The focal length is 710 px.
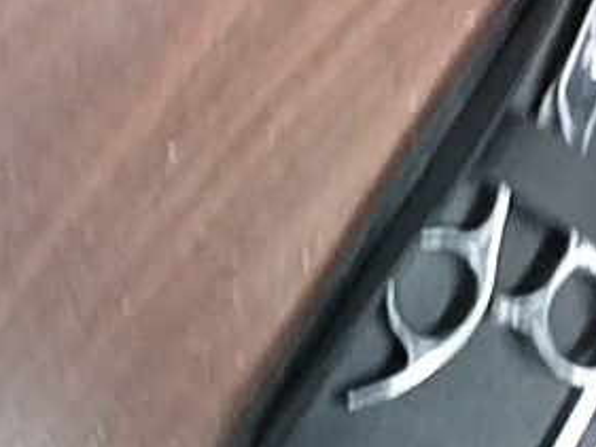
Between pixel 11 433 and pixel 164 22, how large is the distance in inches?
3.97

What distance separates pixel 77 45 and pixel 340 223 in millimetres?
75

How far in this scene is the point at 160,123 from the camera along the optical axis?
162 millimetres

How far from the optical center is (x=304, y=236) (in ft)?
0.530

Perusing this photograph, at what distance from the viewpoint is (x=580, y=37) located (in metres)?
0.158

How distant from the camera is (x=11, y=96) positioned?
0.160 m

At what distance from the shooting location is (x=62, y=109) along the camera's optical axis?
16.0 centimetres

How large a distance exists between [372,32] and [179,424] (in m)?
0.101

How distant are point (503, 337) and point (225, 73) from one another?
0.287 ft

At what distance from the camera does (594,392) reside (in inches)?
6.00

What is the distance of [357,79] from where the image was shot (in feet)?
0.543

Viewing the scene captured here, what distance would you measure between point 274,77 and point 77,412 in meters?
0.088

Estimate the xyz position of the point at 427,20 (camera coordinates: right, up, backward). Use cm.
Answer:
(3.0, 5.0, -16.8)

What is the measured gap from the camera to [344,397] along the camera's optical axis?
152 mm

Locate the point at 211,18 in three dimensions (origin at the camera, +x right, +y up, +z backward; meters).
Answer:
(-0.021, 0.048, -0.165)

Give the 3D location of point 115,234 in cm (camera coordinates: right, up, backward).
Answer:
(-4.1, -0.2, -15.9)

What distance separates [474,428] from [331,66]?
9.0 cm

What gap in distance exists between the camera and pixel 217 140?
0.162 meters
